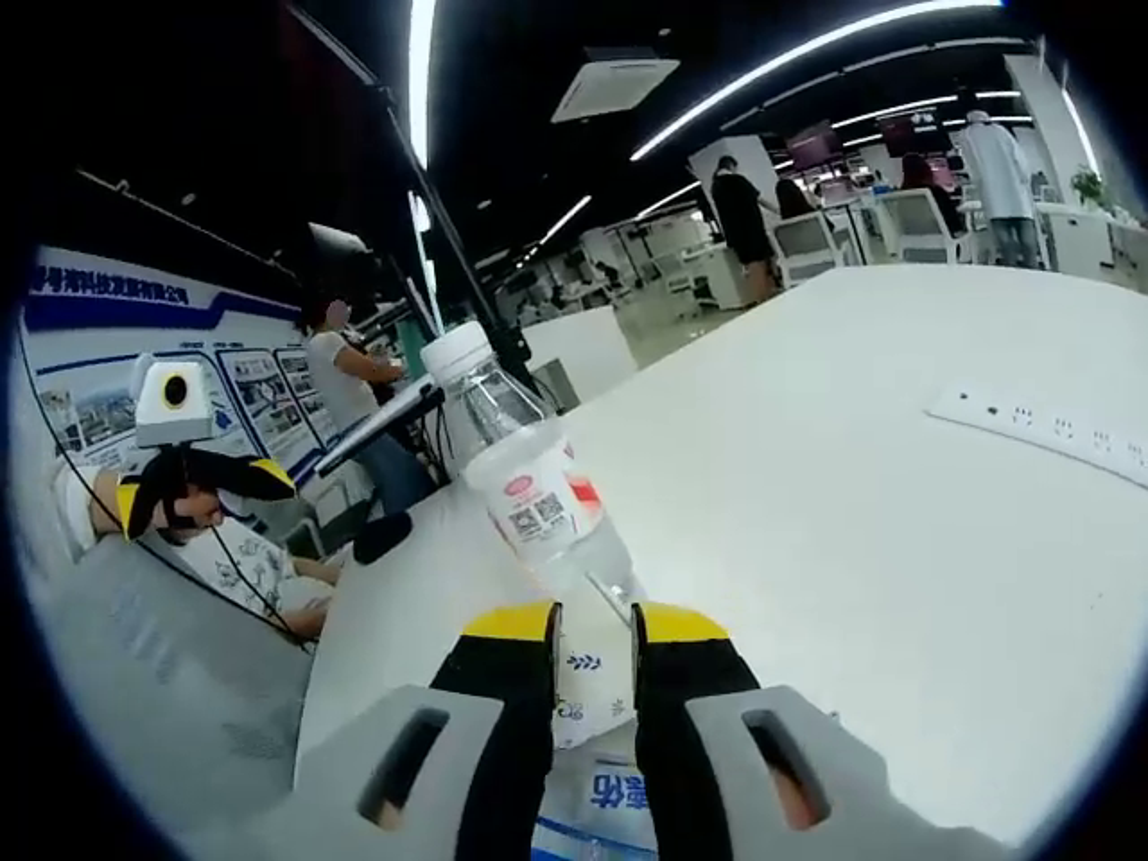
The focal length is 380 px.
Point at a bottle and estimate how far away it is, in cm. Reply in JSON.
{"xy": [508, 440], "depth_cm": 16.2}
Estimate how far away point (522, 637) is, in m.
0.081
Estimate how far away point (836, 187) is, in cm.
215.9
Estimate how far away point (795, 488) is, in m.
0.229
